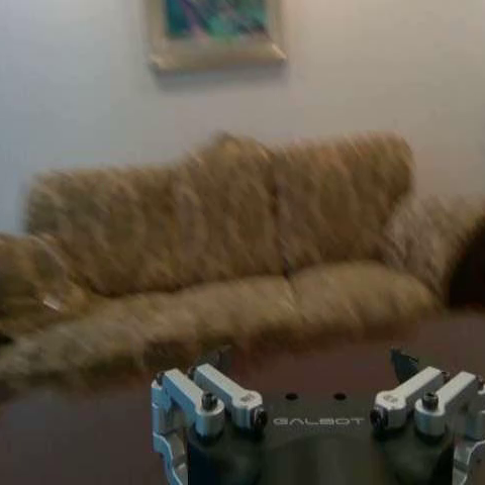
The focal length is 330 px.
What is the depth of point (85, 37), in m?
1.829
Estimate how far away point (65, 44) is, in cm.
182.1
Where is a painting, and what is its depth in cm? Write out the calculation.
Position in the image: (194, 34)
Opposite edges: (150, 35), (280, 35)
Span in pixels = 280 - 150 = 130 px
Physical span ~ 74.0 cm
Depth = focal length * physical span / span in pixels = 330 * 74.0 / 130 = 187.8 cm
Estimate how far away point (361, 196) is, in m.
1.712
